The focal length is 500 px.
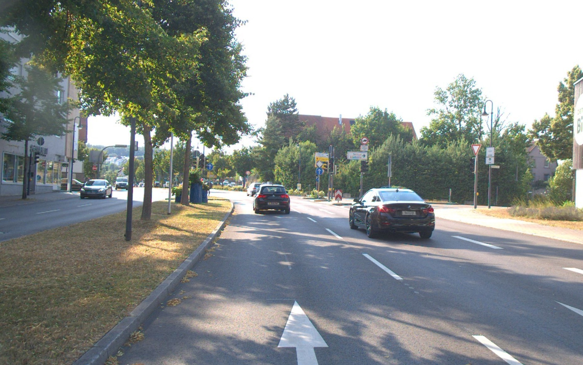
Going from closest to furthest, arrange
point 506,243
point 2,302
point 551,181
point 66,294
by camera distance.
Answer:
point 2,302 → point 66,294 → point 506,243 → point 551,181

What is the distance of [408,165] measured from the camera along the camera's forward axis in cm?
5748

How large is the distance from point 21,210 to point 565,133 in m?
34.0

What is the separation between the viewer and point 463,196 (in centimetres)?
5444

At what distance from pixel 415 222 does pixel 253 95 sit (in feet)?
22.0

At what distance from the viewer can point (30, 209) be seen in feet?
87.2

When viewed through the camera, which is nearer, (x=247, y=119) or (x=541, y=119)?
(x=247, y=119)

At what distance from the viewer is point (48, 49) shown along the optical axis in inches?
349

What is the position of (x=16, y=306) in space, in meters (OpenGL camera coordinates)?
(-3.05, -1.31, -5.63)

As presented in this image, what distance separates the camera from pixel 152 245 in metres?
11.6

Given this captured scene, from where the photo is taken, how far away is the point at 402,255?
11.1m

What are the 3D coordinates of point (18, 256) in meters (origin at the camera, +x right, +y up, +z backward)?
(-5.10, -1.32, -9.49)

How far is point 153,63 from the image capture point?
880 centimetres

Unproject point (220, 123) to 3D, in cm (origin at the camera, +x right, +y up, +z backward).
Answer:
(-383, 302, -2715)

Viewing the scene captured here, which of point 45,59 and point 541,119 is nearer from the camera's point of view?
point 45,59

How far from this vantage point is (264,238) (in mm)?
14163

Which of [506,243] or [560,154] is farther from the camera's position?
[560,154]

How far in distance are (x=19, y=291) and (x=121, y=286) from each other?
1195mm

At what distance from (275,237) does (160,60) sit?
6.86m

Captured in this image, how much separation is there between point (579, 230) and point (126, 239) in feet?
49.6

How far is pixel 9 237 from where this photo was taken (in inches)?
528

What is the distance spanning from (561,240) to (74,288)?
530 inches

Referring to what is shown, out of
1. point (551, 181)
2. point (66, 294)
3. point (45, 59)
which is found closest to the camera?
point (66, 294)
